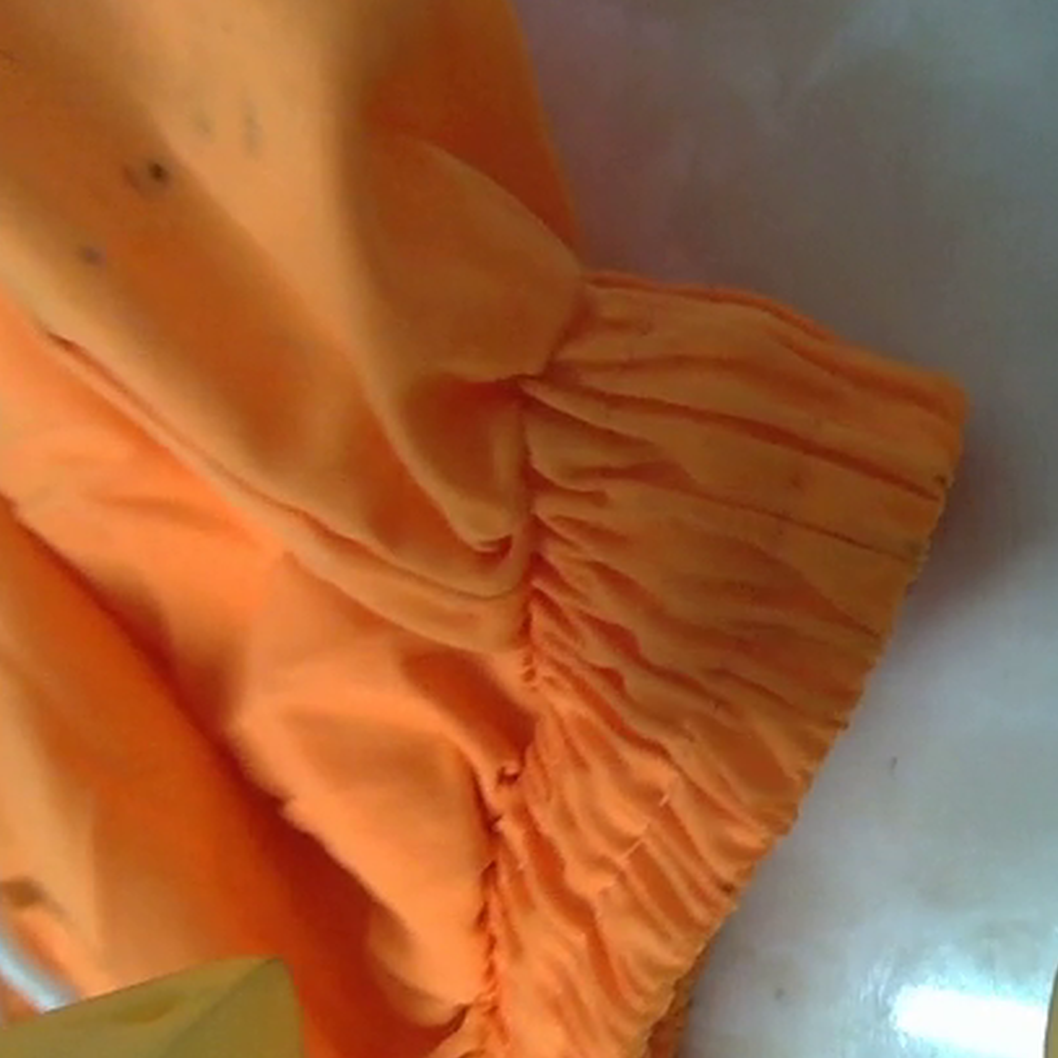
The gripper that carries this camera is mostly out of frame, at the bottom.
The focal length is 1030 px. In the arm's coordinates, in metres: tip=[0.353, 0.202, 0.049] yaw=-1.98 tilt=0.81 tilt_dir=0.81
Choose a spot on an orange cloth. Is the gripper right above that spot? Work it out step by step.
Orange cloth: pixel (375, 596)
Going straight down, the gripper lands at: (900, 876)
Error right in the image: about -0.047 m
Error up in the image: about 0.033 m
Image right, in the arm's axes = (cos(yaw), sin(yaw)) = (cos(-1.98), sin(-1.98)) = (-0.398, -0.917)
Image up, in the arm's axes = (-sin(yaw), cos(yaw)) = (0.917, -0.398)
Move = error right * image right + error up * image up = -0.047 * (-0.398, -0.917) + 0.033 * (0.917, -0.398) = (0.049, 0.030) m
Target = tip + move = (0.353, 0.202) + (0.049, 0.030) = (0.402, 0.232) m
Distance to move = sqrt(0.049^2 + 0.030^2) = 0.057 m
Lined up (within 0.02 m)? 0.057 >= 0.02, so no
